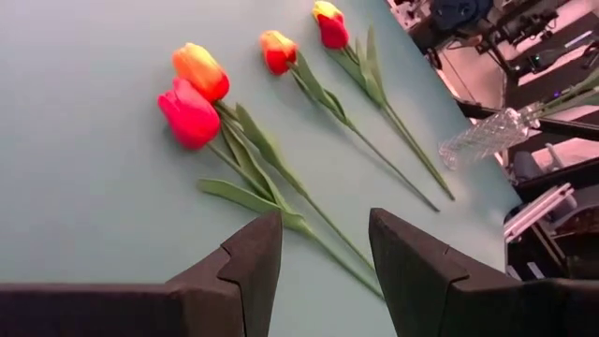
From the camera's viewpoint, should the orange tulip at pixel (x=198, y=68) be moved left or right to close the sideways gap to the stem at pixel (x=365, y=139)?
right
Is it false that the red tulip at pixel (x=190, y=112) sits right of the photo's centre?
yes
Between the red tulip at pixel (x=190, y=112) and the image centre, which has the larger pixel x-coordinate, the object or the centre?
the centre
If a robot mixed up left and right and fetched what it thought was the right one of the stem at pixel (x=365, y=139) and the orange tulip at pixel (x=198, y=68) in this image, which would it bring, the orange tulip at pixel (x=198, y=68) or the stem at pixel (x=365, y=139)?
the orange tulip
If this image loads line by line from the top down, which of the stem at pixel (x=365, y=139) or the orange tulip at pixel (x=198, y=68) appears on screen first?
the orange tulip
Cutting a taut straight cable from the camera to each object, which object, the orange tulip at pixel (x=198, y=68) or the stem at pixel (x=365, y=139), gets the shorter cable?
the orange tulip
